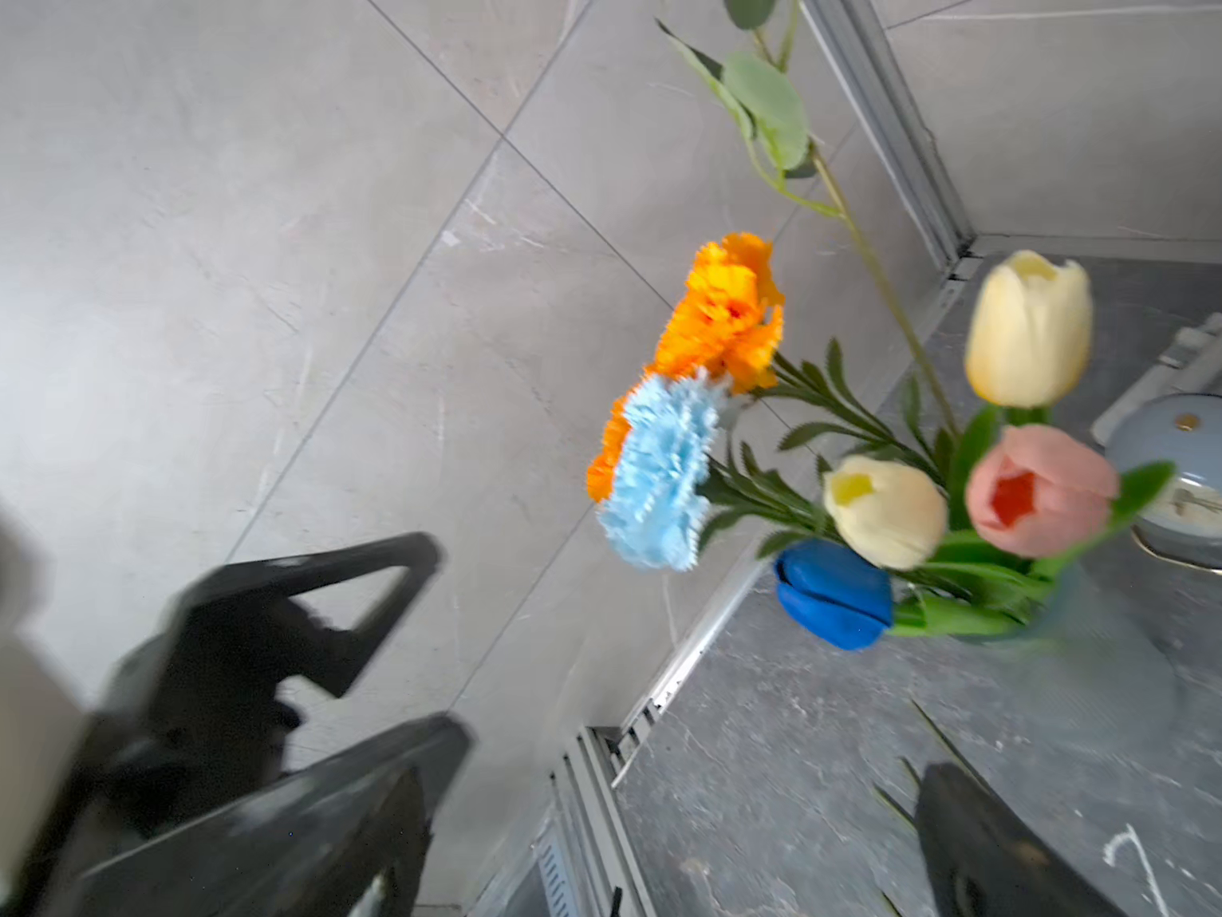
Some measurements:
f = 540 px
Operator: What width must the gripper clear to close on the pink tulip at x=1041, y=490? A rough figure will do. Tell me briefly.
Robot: Probably around 4 cm.
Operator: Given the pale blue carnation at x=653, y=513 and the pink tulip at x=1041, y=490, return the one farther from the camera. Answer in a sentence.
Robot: The pale blue carnation is farther.
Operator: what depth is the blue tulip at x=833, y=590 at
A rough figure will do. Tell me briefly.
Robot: Somewhere near 18 cm.
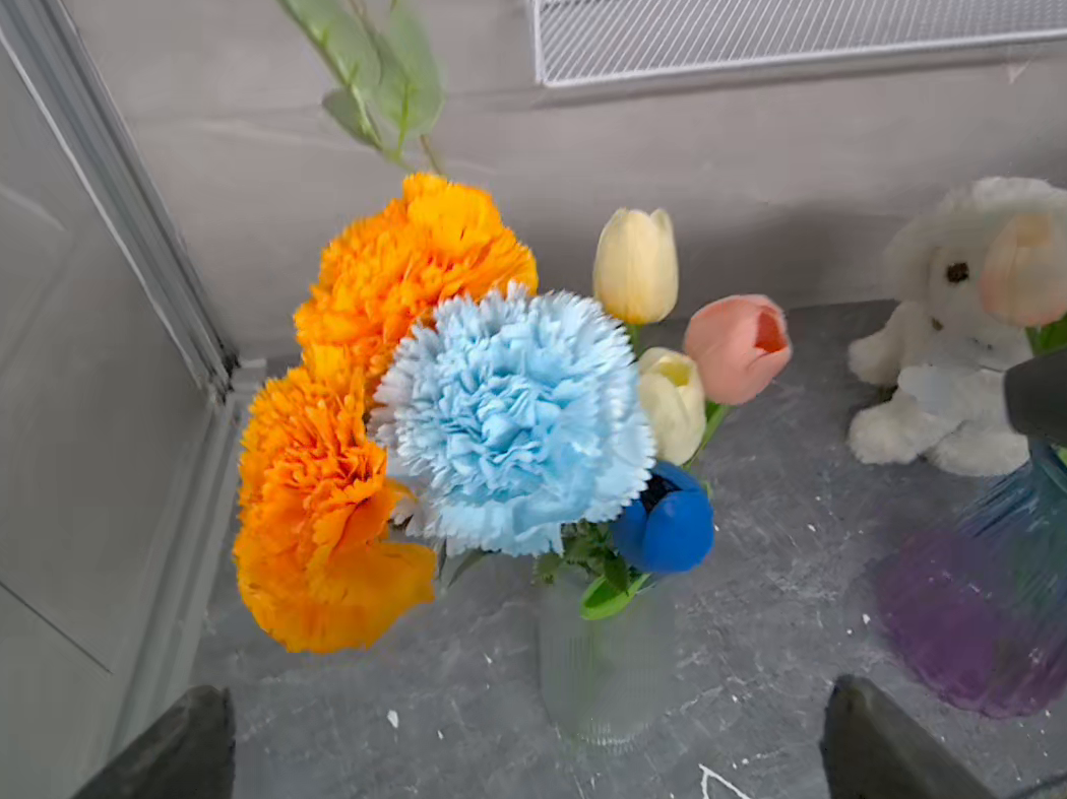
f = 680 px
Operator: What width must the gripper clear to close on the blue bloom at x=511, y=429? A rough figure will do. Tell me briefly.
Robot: Probably around 6 cm.
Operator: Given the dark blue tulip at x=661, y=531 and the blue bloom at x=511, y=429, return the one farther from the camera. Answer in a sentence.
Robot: The dark blue tulip is farther.
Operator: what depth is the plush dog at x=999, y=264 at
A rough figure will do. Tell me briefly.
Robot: Somewhere near 29 cm.
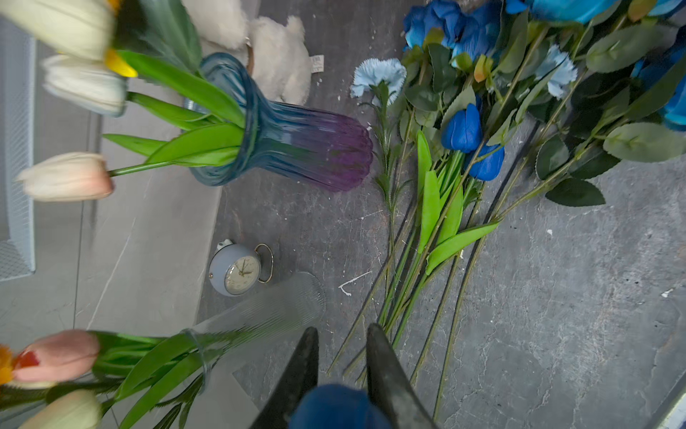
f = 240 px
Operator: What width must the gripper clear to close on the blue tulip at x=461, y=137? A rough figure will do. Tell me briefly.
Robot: Probably around 4 cm.
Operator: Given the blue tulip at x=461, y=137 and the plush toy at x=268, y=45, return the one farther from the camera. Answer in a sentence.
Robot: The plush toy is farther.
